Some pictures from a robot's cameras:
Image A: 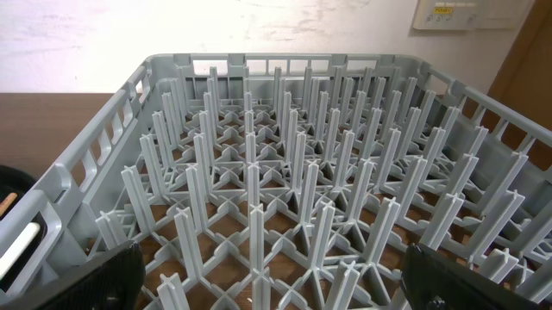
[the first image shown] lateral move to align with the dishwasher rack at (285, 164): Right: 1.4cm
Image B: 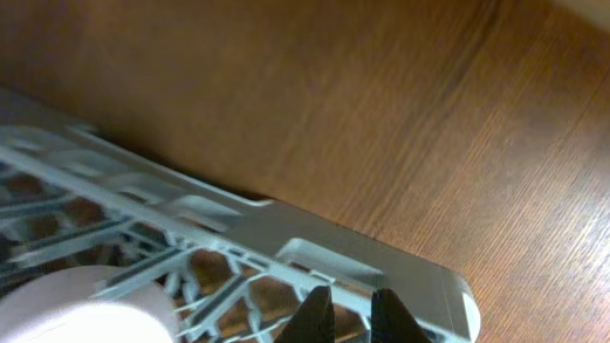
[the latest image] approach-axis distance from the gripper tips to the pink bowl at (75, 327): 6.2cm
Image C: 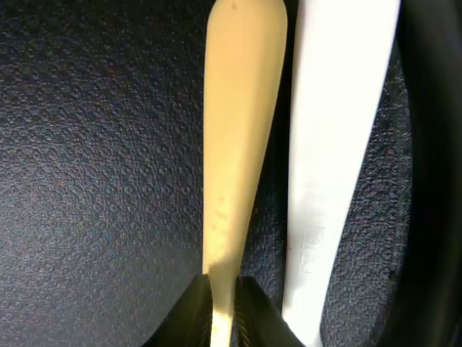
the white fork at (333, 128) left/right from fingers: Right: 2.8cm
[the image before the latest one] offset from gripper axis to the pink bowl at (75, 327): Left: 13.6cm, down: 7.7cm
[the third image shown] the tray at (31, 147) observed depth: 11.1cm
